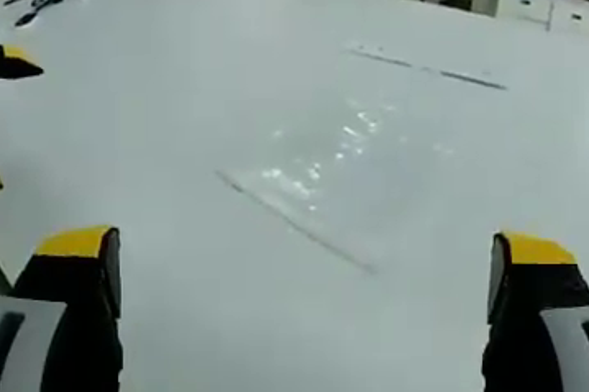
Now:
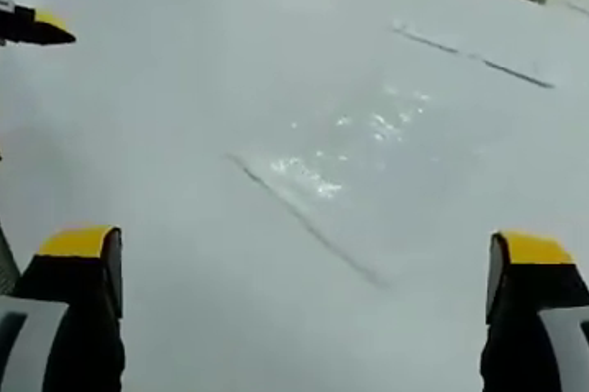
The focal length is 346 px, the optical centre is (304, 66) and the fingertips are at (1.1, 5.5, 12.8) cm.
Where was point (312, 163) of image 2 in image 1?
[288, 172]
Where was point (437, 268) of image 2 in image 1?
[422, 254]
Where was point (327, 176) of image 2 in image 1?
[304, 182]
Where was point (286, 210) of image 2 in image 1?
[270, 215]
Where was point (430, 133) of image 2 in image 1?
[398, 139]
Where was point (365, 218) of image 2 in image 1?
[346, 216]
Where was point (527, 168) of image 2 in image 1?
[494, 162]
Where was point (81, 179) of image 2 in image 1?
[65, 200]
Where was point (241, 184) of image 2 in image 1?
[224, 195]
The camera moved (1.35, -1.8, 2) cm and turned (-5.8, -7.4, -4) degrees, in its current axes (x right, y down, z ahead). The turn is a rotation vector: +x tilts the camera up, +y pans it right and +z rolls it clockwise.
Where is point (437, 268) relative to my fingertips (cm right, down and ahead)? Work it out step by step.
Same point in image 1: (422, 254)
Lens distortion: too large to triangulate
Estimated depth ~ 19.8 cm
Right of the camera ~ 9.2 cm
Down from the camera ~ 14.0 cm
From the fingertips = (right, down, depth) - fingertips = (9.2, 14.0, 19.8) - (1.1, 5.5, 12.8) = (8.1, 8.5, 7.0) cm
Between the fingers? no
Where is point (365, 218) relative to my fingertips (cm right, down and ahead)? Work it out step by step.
Same point in image 1: (346, 216)
Lens distortion: large, but it has little effect on this depth
Without the rotation = (346, 216) rotated by (5.8, 7.4, 4) degrees = (380, 183)
Parallax in y = 183 - 218 = -35 px
Pixels from centre = 183 - 66 = 117 px
Depth = (focal length * move down - pixels from centre * move ahead) / parallax = (346 * (-1.8) - 117 * 2) / (-35) = (-622.8 - 234) / (-35) = -856.8 / (-35) = 24.5 cm
Right of the camera ~ 4.7 cm
Down from the camera ~ 11.7 cm
From the fingertips = (right, down, depth) - fingertips = (4.7, 11.7, 24.5) - (1.1, 5.5, 12.8) = (3.6, 6.2, 11.7) cm
Between the fingers? no
